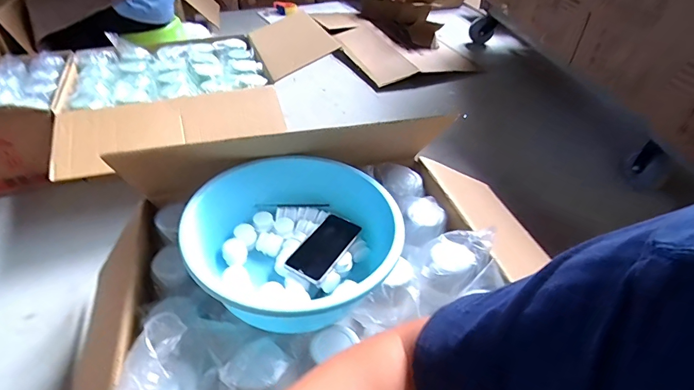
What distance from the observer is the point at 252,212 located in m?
0.83

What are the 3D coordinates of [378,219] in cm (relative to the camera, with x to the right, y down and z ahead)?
(6.1, 4.8, 80.3)

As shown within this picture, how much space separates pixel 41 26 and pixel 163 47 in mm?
511

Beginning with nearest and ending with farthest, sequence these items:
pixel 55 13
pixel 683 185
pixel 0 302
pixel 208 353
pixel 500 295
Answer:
pixel 500 295 → pixel 208 353 → pixel 0 302 → pixel 683 185 → pixel 55 13

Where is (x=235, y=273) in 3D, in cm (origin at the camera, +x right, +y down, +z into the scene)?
(-19.4, 13.6, 71.2)

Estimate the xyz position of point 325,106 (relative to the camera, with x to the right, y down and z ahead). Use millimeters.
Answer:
(-107, -438, 2045)

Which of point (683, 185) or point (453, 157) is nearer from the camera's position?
point (683, 185)

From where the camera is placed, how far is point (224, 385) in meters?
0.58

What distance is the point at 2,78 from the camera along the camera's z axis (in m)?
1.37

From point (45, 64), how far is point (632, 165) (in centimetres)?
221.8

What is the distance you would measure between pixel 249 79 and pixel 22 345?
1.00 metres

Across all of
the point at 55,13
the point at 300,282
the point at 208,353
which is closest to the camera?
the point at 208,353

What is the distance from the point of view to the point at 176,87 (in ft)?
4.41

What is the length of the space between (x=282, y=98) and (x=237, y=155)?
144.0 centimetres

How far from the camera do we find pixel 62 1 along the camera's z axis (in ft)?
5.36

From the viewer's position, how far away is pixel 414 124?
2.779 feet

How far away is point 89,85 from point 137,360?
1.18 metres

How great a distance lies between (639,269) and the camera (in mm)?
185

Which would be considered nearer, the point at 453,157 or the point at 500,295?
the point at 500,295

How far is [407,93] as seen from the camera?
2271 millimetres

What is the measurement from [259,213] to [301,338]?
273 mm

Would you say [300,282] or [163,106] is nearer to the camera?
[300,282]

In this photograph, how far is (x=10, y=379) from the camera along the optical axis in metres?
0.84
